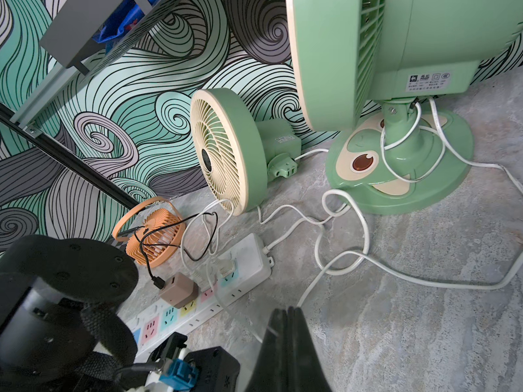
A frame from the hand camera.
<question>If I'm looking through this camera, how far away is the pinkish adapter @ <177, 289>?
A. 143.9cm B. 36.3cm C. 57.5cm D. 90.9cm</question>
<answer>B.</answer>
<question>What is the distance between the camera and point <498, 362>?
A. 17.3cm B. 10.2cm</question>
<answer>A.</answer>
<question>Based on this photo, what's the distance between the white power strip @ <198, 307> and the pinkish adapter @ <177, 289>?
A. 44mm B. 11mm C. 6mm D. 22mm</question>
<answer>A.</answer>
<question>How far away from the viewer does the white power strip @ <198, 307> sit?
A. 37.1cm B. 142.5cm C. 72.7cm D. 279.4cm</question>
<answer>A.</answer>
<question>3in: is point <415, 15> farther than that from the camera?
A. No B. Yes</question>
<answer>B.</answer>
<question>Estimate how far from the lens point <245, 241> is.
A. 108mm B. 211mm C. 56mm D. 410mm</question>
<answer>D.</answer>
